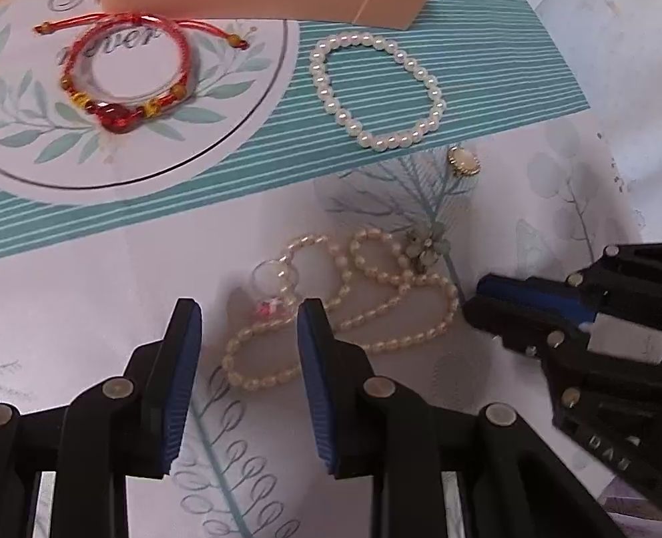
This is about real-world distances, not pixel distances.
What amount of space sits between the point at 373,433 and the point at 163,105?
0.481 ft

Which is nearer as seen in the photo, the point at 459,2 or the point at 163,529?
the point at 163,529

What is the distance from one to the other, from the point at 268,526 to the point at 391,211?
150 mm

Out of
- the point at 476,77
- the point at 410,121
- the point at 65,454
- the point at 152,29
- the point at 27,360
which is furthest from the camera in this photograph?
the point at 476,77

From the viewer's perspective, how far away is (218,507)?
144mm

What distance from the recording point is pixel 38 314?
13.0 centimetres

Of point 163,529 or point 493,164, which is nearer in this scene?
point 163,529

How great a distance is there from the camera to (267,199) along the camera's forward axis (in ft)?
0.56

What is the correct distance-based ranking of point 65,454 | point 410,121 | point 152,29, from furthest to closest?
point 410,121, point 152,29, point 65,454

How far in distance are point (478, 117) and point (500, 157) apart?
27mm

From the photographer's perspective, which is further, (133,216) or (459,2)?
(459,2)

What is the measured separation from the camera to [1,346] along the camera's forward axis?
12.3 cm

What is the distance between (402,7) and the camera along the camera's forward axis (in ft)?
0.62

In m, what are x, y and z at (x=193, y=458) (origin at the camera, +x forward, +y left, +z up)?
(0.144, 0.050, -0.077)

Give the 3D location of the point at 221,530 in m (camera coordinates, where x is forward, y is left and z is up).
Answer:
(0.143, 0.039, -0.112)

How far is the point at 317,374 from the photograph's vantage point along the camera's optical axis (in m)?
0.09

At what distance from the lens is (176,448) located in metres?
0.08

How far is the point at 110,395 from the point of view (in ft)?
0.24

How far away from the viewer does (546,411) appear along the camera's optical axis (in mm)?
208

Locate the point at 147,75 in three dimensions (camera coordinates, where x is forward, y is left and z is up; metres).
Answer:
(0.158, 0.082, 0.087)

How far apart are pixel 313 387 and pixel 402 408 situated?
0.084 ft

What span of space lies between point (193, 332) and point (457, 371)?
132 millimetres

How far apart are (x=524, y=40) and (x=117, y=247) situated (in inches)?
12.26
